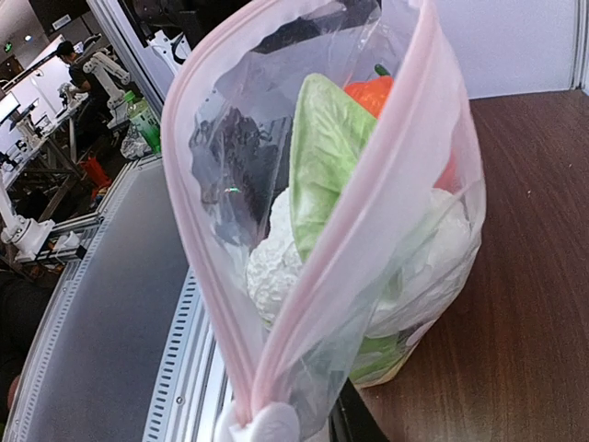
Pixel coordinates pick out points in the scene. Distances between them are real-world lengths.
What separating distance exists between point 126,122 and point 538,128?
4.586 feet

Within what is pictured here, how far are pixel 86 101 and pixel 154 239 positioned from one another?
130.22 inches

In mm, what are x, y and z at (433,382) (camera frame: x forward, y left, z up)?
(270, -137, -167)

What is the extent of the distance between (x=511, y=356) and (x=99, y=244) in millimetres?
808

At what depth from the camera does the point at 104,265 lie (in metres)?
0.585

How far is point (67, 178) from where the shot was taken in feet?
9.188

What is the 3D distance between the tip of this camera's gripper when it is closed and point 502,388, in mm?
273

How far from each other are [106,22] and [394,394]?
842mm

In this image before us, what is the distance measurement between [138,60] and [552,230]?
0.853 m

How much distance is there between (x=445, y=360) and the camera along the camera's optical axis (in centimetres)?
27.9

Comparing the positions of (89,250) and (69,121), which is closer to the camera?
(89,250)

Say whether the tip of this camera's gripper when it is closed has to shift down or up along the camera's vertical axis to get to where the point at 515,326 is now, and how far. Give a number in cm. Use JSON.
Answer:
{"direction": "down", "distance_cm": 6.2}

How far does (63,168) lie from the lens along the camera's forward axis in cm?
273.9

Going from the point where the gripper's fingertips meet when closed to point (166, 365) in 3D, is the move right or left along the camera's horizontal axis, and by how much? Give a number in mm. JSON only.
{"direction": "left", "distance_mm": 190}

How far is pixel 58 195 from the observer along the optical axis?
268.9 centimetres

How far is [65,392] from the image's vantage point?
39.1 centimetres

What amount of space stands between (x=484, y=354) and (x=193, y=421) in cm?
34.5

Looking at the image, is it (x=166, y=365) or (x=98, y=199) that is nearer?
(x=166, y=365)

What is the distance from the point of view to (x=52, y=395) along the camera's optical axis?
1.288ft

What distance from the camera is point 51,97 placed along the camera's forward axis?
9.036 feet

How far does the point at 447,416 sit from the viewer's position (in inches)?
9.48

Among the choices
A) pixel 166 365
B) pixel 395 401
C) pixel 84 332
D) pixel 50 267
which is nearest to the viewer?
pixel 395 401

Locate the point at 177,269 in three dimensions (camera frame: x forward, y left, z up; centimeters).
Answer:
(49.9, 20.7, -8.5)

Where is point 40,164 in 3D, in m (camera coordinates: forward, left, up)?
(2.516, 2.783, 0.588)

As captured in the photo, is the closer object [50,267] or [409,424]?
[409,424]

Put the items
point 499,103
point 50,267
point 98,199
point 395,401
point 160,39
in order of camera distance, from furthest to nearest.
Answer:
1. point 98,199
2. point 50,267
3. point 499,103
4. point 160,39
5. point 395,401

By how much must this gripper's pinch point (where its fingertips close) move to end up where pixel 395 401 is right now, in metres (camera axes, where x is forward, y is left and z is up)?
(0.178, -0.096, -0.131)
